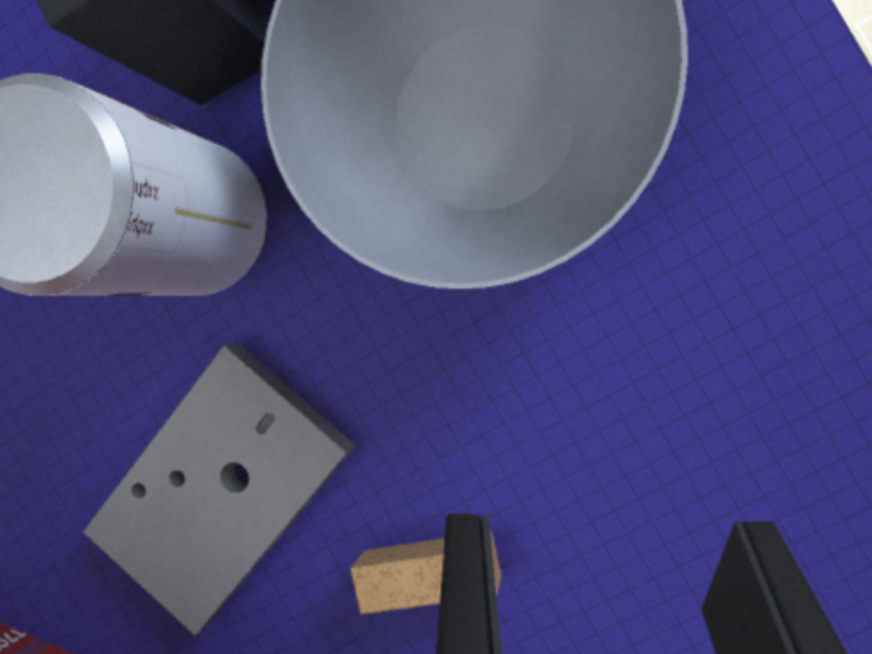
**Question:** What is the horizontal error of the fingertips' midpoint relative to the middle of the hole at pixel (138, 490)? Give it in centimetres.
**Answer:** Around 19.5cm

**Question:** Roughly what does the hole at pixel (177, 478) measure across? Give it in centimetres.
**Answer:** Around 0.8cm

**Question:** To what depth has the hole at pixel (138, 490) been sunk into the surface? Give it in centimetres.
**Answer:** Around 0.9cm

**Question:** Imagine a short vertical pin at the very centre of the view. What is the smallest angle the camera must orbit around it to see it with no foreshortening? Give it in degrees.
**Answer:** Around 81 degrees

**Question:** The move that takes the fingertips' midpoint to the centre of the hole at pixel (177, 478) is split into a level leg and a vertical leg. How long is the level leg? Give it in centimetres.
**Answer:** Around 17.6cm

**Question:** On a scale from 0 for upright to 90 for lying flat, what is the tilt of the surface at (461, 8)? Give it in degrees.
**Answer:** Around 48 degrees

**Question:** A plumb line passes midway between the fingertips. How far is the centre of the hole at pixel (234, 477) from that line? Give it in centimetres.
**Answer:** Around 15.0cm

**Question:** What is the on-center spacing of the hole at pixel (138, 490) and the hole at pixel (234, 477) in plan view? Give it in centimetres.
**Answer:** Around 4.6cm

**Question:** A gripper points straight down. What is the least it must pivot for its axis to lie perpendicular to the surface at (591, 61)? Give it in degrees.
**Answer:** Around 44 degrees

